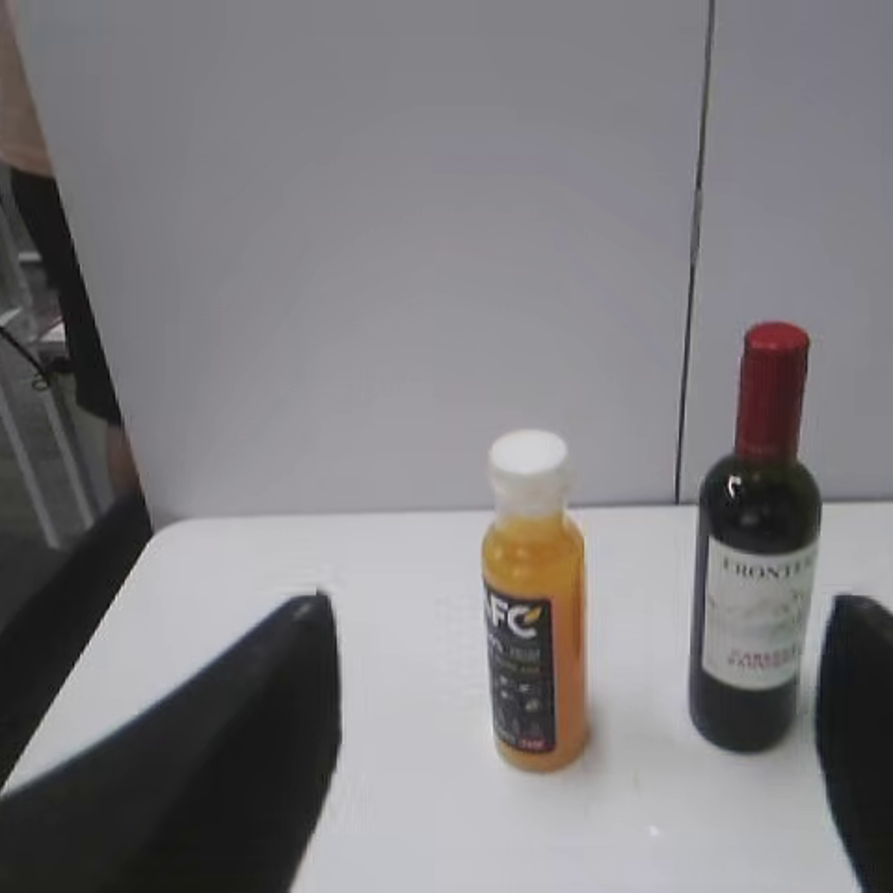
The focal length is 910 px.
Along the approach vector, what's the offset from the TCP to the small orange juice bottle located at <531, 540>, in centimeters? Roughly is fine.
approximately 26 centimeters
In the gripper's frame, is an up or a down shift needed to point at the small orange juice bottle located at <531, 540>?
down
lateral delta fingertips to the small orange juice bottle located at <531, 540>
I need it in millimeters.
left by 17 millimeters
